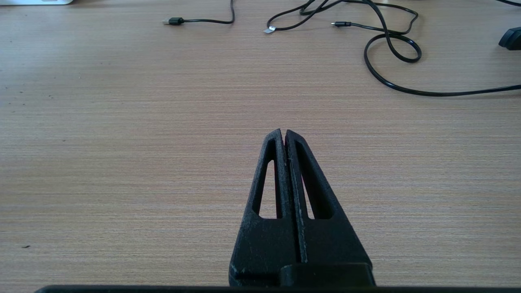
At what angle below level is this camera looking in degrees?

about 50°

